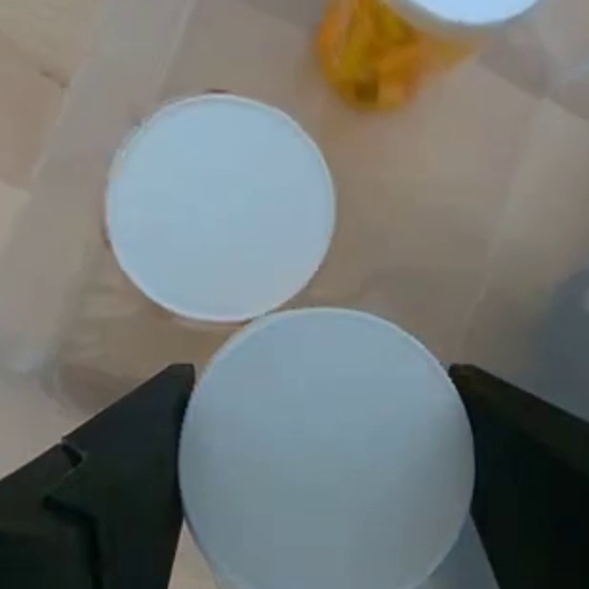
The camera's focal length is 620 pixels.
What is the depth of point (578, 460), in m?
0.07
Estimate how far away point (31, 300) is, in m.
0.18
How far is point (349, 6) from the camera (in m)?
0.15
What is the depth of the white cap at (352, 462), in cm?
8.7
